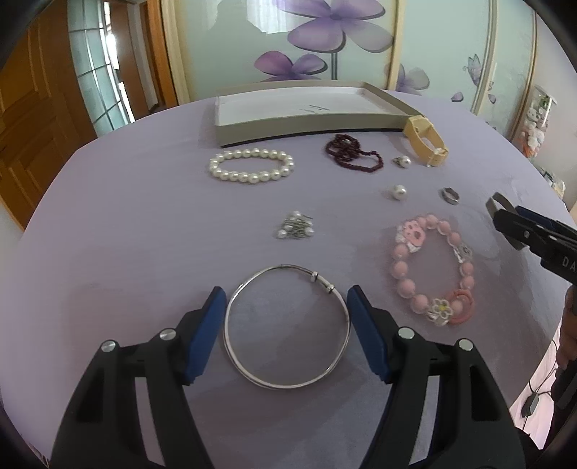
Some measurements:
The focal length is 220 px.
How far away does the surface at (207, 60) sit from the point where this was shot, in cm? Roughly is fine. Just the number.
52
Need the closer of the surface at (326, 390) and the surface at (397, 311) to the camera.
surface at (326, 390)
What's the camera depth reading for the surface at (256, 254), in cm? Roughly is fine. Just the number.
14
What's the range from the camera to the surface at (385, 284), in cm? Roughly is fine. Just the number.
13
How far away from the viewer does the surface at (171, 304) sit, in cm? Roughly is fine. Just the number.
12
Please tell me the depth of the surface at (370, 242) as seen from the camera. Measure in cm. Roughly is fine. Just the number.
15
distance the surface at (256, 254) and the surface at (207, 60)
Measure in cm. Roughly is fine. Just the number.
74
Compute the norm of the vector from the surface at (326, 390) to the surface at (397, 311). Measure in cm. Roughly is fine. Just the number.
6
